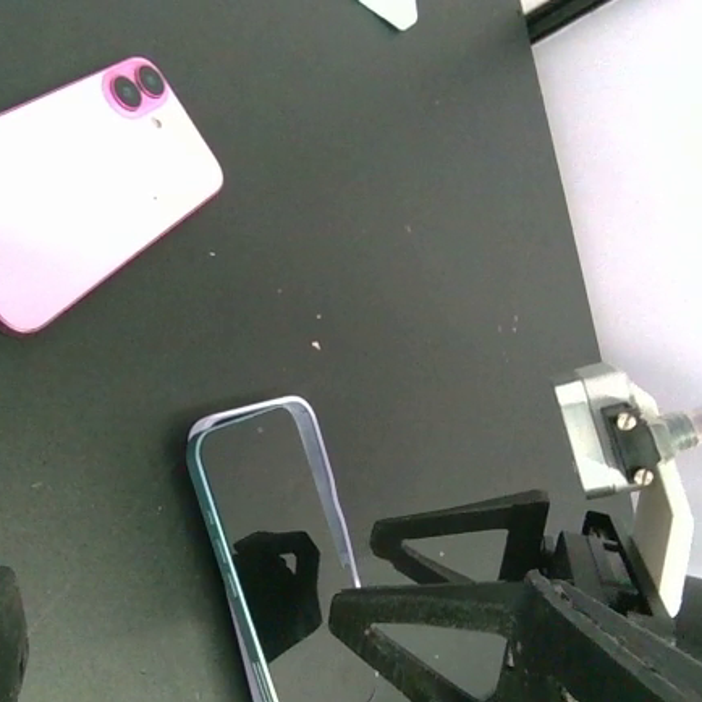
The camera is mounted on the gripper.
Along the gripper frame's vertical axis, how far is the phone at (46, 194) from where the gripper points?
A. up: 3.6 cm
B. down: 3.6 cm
A
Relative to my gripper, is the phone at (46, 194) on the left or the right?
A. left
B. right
A
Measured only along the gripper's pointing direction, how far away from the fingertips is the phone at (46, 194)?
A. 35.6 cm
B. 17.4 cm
B
